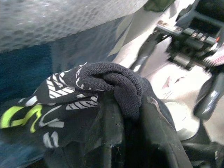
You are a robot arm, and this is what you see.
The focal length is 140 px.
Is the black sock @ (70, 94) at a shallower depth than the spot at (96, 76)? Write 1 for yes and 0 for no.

0

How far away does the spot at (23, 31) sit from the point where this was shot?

Approx. 4.5 inches.

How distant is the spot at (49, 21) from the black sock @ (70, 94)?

Approx. 2.7 inches.

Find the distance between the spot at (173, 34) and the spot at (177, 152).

Approx. 5.6 inches.

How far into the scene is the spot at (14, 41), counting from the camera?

Approx. 4.6 inches.

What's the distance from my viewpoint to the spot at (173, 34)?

Approx. 6.3 inches.

